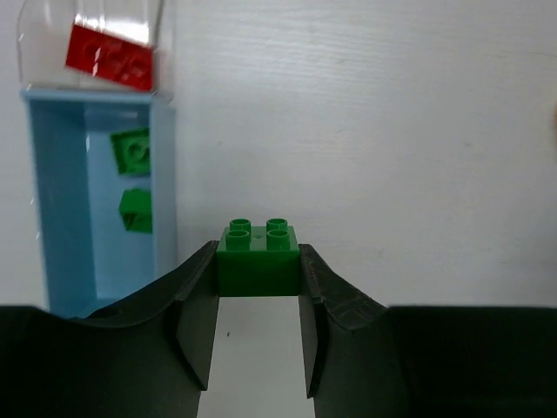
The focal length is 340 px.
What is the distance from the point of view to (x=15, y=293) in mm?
295

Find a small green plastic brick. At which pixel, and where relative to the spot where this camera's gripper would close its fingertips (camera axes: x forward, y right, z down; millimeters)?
(258, 251), offset (-23, 0, -2)

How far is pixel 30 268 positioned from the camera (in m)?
0.291

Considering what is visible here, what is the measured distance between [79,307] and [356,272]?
0.773 ft

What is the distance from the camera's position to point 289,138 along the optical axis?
284mm

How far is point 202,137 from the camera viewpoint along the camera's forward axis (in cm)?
27.9

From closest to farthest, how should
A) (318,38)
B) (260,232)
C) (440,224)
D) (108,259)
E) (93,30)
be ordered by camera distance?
(260,232), (93,30), (318,38), (108,259), (440,224)

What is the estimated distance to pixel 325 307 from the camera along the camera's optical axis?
0.079 m

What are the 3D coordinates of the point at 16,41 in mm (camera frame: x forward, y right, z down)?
(253, -191, -128)

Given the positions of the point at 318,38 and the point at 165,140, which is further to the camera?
the point at 318,38

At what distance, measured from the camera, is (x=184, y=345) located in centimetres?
8.7

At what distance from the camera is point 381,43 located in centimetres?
27.3

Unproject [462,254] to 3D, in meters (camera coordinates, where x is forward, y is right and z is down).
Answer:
(0.321, 0.180, 0.040)

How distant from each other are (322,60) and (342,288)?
9.06 inches

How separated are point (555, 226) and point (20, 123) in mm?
479

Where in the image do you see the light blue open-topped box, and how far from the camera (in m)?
[62,217], 0.238 m

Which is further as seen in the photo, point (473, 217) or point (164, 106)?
point (473, 217)

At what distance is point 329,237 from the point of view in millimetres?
306

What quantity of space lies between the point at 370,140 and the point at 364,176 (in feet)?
0.100
